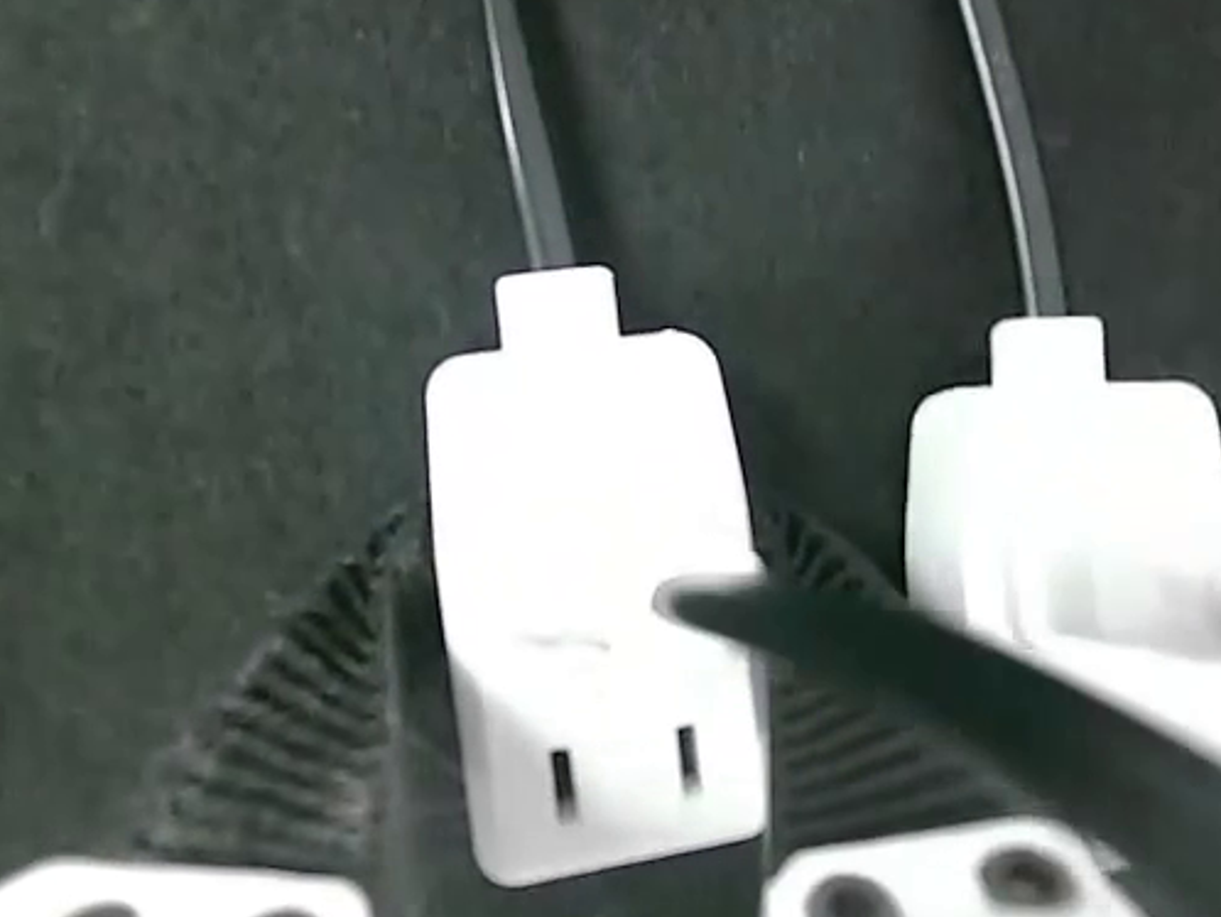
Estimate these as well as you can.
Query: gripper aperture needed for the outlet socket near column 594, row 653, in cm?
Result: 3 centimetres
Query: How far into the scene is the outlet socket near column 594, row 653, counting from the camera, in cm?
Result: 10 centimetres
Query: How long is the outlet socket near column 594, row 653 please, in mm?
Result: 53 millimetres
